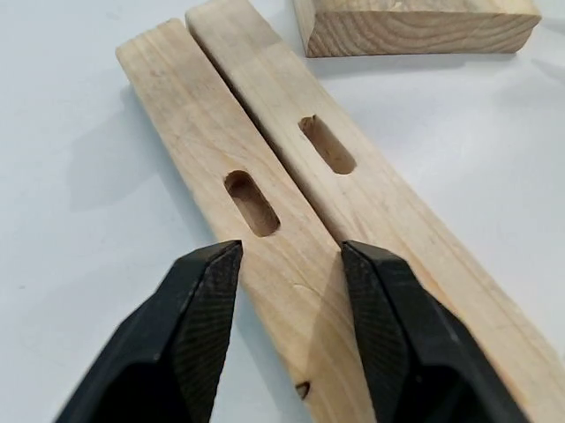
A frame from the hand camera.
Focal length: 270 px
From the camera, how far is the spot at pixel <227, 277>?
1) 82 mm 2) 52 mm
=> 1)
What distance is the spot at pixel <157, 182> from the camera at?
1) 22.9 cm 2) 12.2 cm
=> 2)
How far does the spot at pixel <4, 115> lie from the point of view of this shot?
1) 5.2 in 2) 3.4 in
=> 1)
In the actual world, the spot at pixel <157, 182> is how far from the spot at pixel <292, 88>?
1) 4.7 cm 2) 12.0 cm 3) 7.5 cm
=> 3)
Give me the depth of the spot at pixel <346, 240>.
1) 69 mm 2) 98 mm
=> 2)
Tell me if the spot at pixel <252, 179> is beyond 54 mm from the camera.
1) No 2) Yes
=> 2)
